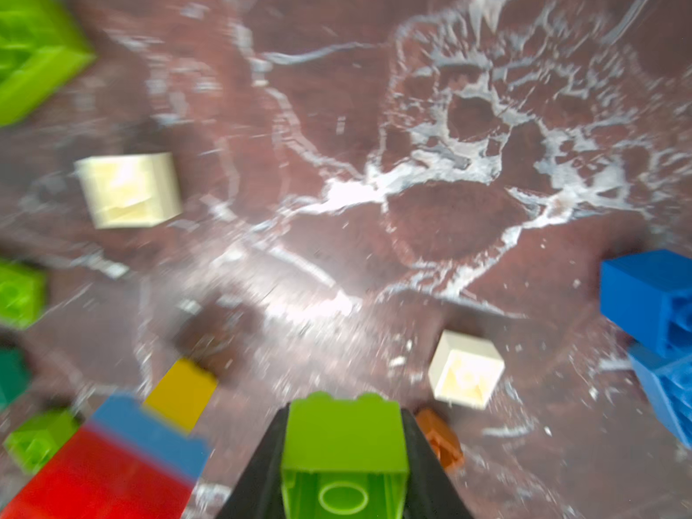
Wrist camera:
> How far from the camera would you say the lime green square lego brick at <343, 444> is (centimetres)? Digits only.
7.6
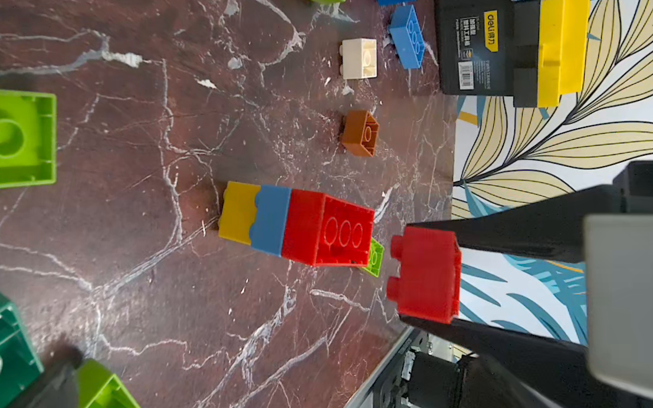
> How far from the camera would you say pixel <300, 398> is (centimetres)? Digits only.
36.0
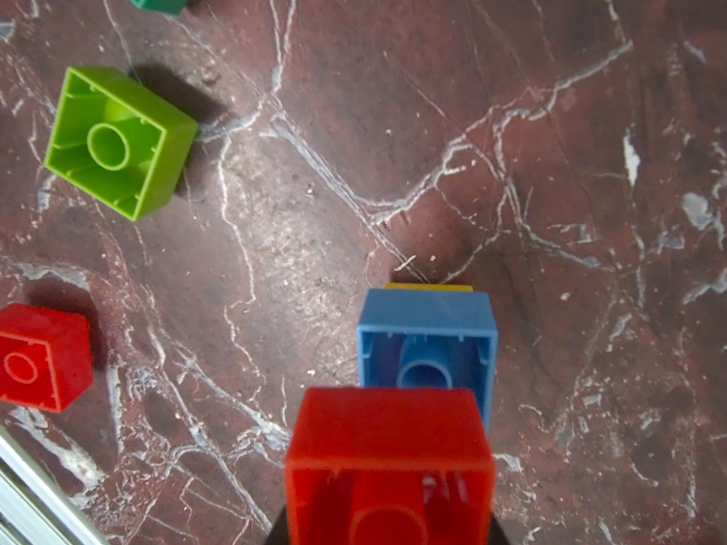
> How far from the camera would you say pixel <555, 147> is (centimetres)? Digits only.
13.6
